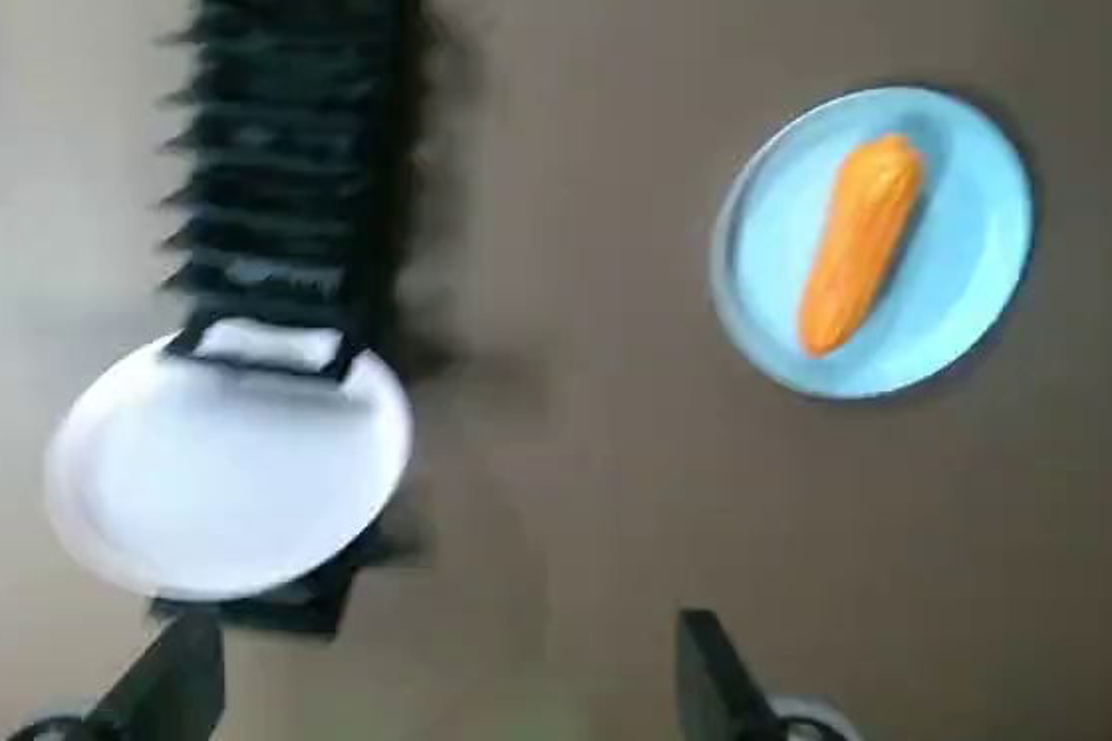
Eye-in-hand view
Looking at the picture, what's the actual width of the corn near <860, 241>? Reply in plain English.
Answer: It's about 4.5 centimetres across.
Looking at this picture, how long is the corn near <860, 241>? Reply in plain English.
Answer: 13.3 centimetres, roughly.
